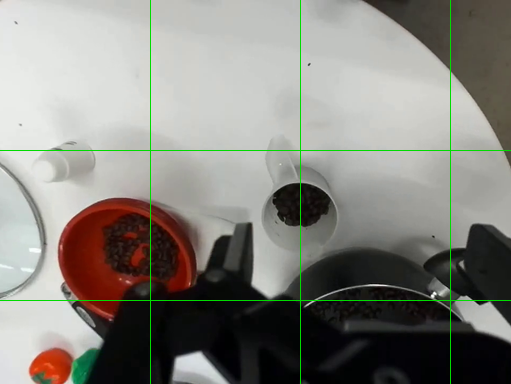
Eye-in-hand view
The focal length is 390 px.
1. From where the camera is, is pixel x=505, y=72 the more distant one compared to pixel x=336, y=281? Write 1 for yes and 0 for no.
1
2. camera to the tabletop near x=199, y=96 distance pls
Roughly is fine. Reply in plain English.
The distance from the camera to the tabletop near x=199, y=96 is 0.47m.
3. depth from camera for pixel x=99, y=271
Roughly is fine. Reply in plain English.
The range from the camera to pixel x=99, y=271 is 0.53m.
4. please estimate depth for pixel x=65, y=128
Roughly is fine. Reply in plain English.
Along the camera's viewing axis, pixel x=65, y=128 is 0.51m out.
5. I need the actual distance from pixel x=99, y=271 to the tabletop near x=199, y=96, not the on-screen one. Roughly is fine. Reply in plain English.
Straight-line distance, pixel x=99, y=271 to the tabletop near x=199, y=96: 0.26m.
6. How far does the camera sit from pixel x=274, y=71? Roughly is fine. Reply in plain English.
The range from the camera to pixel x=274, y=71 is 0.45m.
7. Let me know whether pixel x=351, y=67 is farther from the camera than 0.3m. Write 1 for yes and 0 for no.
1
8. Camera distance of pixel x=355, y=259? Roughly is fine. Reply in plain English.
From the viewpoint of this photo, pixel x=355, y=259 is 0.46m away.
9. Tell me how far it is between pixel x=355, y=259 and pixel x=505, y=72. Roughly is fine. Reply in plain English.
Measured in 3D, the distance from pixel x=355, y=259 to pixel x=505, y=72 is 0.95m.
